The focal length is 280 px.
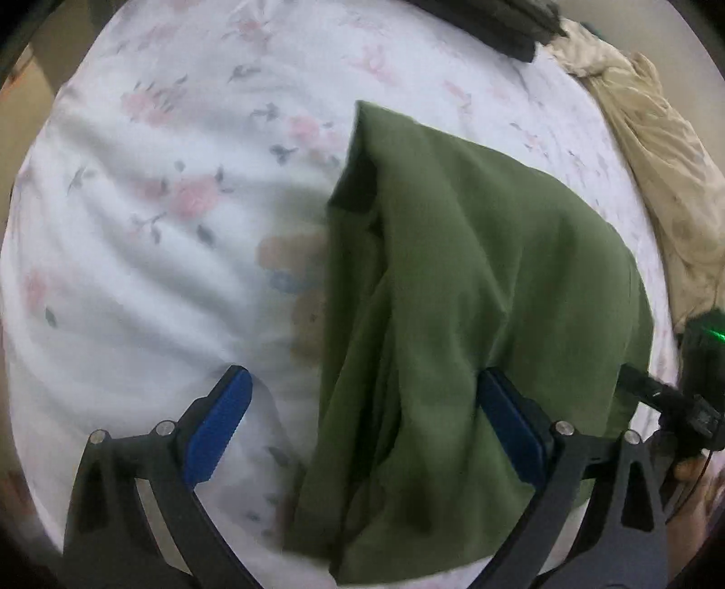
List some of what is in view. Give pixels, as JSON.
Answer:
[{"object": "beige crumpled garment", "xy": [656, 158]}]

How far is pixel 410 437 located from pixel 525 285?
8.3cm

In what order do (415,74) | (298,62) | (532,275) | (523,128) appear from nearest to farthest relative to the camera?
(532,275), (298,62), (415,74), (523,128)

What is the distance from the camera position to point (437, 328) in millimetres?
85

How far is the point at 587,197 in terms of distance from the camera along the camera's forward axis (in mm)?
248

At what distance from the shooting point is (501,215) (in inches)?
3.98

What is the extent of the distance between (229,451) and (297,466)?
0.030m

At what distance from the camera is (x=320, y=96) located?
141 millimetres

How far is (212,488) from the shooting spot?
0.280 feet

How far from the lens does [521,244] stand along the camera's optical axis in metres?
0.105

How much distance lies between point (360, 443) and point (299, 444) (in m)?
0.027

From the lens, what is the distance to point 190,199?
10.3 cm

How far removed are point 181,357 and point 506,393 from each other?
0.406 ft

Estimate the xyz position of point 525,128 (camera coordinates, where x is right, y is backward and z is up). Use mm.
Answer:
(176, -229, 178)

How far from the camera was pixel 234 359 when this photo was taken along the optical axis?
101 millimetres

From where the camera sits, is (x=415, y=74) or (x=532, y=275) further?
(x=415, y=74)

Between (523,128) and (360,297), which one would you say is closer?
(360,297)

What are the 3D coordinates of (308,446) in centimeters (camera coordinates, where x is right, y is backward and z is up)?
(-2.4, -10.6, -6.7)
